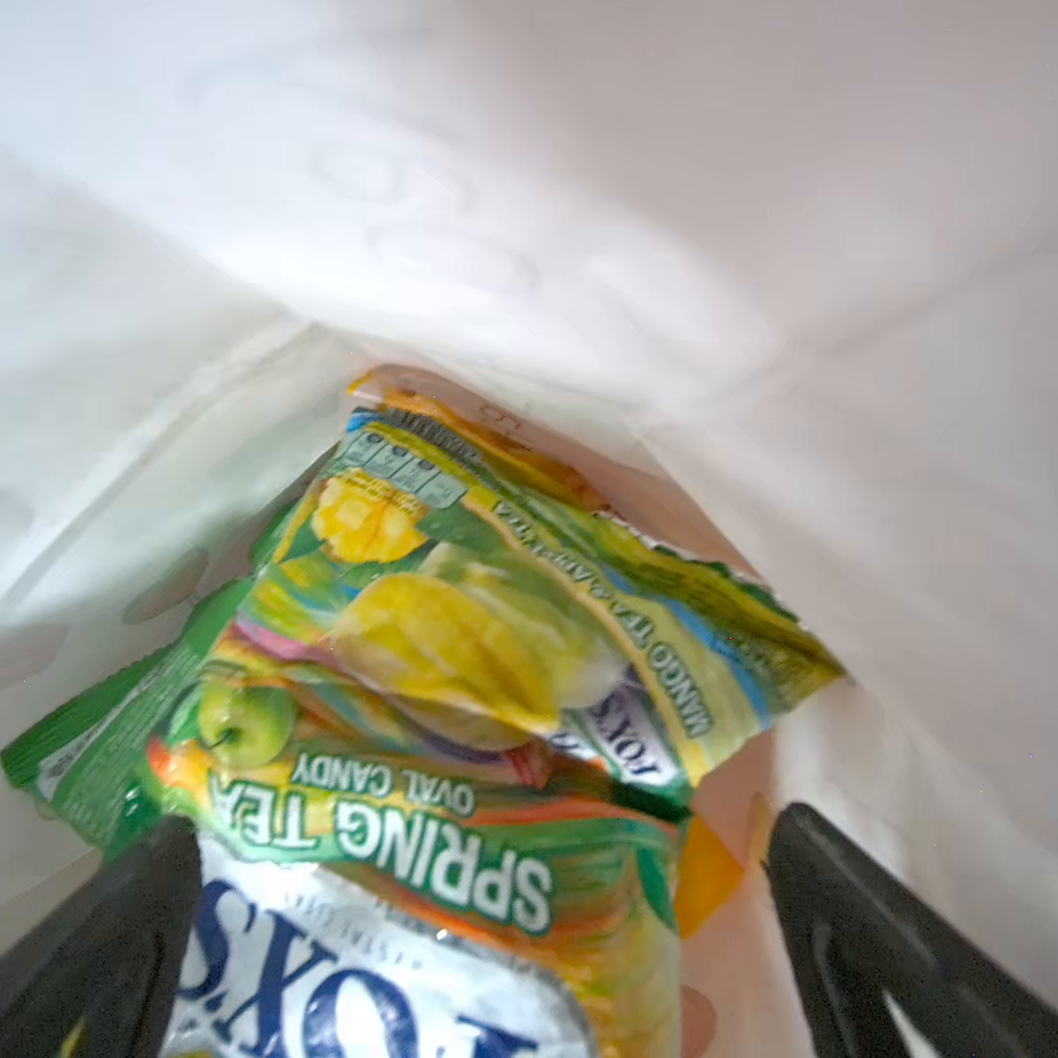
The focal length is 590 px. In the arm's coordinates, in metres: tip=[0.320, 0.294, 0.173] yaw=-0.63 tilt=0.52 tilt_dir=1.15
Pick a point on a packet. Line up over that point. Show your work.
Packet: at (433, 721)
Spot straight below the gripper: (488, 788)
Offset right in the picture ≈ -0.011 m
Offset up in the picture ≈ 0.010 m
Picture right, in the arm's axes = (cos(yaw), sin(yaw)) = (cos(-0.63), sin(-0.63)) = (0.808, -0.589)
Picture up, in the arm's axes = (-sin(yaw), cos(yaw)) = (0.589, 0.808)
Move = offset right × picture right + offset up × picture up = -0.011 × (0.808, -0.589) + 0.010 × (0.589, 0.808) = (-0.003, 0.015) m
New position = tip + move = (0.320, 0.294) + (-0.003, 0.015) = (0.317, 0.309) m
Length of the move = √((-0.003)² + 0.015²) = 0.015 m
Lined up before moving (within 0.02 m)? 0.015 < 0.02, so yes
